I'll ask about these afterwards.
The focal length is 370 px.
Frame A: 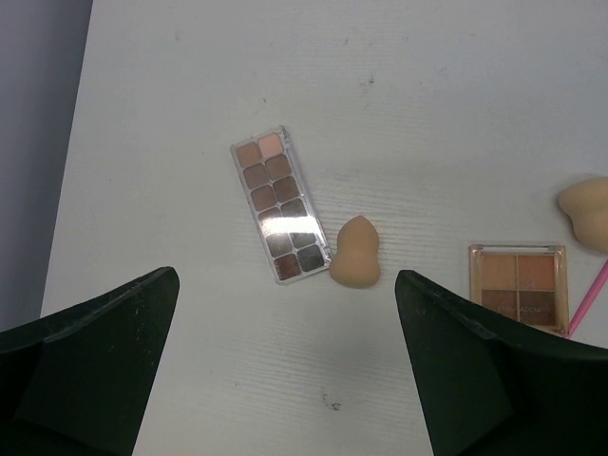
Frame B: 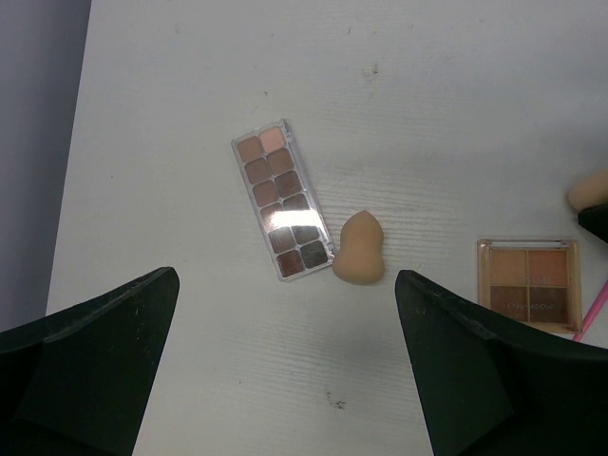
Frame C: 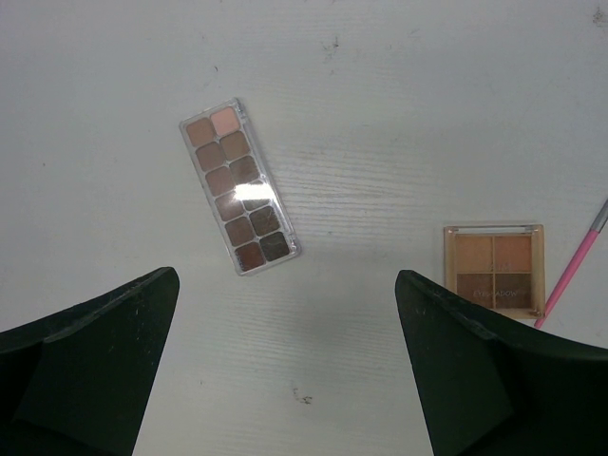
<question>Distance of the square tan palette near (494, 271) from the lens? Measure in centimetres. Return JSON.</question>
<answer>{"answer_cm": 26.5}</answer>
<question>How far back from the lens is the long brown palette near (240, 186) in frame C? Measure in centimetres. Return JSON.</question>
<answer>{"answer_cm": 28.6}</answer>
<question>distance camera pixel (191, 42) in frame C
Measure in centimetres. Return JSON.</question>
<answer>{"answer_cm": 29.3}</answer>
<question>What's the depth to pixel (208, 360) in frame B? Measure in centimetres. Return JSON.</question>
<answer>{"answer_cm": 31.5}</answer>
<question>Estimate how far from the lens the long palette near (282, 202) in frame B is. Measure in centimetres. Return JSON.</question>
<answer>{"answer_cm": 31.1}</answer>
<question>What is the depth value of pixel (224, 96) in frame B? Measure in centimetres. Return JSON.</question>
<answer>{"answer_cm": 33.3}</answer>
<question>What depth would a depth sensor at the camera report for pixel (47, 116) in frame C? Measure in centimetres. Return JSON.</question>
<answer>{"answer_cm": 30.6}</answer>
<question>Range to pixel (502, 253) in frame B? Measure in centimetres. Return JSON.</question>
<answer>{"answer_cm": 27.4}</answer>
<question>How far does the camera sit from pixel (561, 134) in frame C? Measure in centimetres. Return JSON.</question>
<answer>{"answer_cm": 26.6}</answer>
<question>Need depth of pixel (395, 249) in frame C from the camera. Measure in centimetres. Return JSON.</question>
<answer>{"answer_cm": 27.7}</answer>
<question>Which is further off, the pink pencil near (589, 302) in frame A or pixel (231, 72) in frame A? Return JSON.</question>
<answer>{"answer": "pixel (231, 72) in frame A"}</answer>
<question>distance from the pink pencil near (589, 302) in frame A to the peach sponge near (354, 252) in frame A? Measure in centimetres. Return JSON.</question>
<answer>{"answer_cm": 17.9}</answer>
